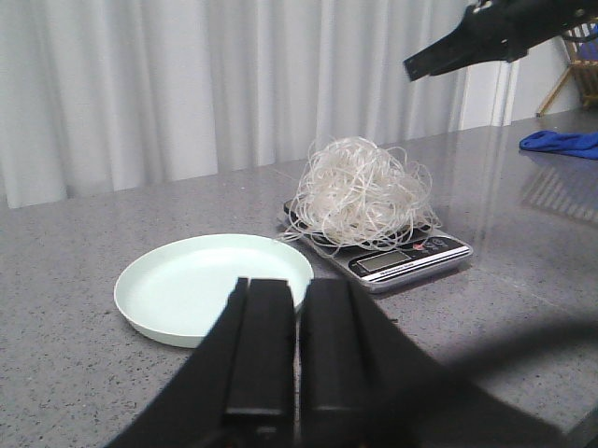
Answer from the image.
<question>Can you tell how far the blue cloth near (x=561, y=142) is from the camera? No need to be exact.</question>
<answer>Around 38 in.</answer>
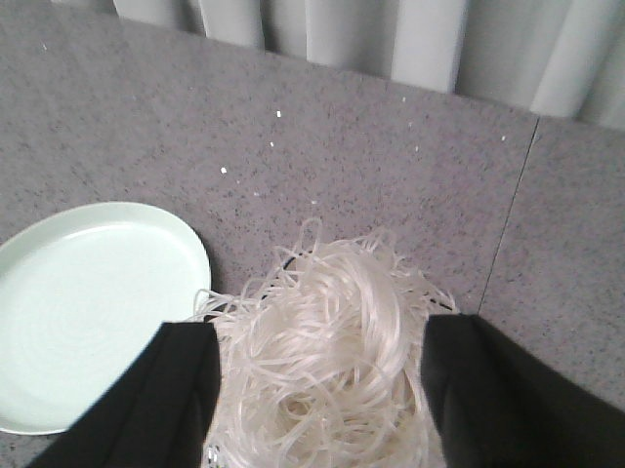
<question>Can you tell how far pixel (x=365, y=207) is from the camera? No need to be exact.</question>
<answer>Around 16 in.</answer>
